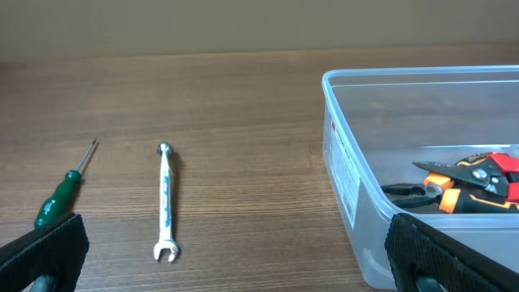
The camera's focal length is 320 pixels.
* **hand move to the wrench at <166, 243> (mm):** left by 61; down by 143; forward by 124
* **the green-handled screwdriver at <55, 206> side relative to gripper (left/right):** left
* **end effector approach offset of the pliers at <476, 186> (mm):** 160
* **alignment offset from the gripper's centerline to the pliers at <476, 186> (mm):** right by 216; down by 113
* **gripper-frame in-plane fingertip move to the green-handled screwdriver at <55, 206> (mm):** left by 172; down by 135
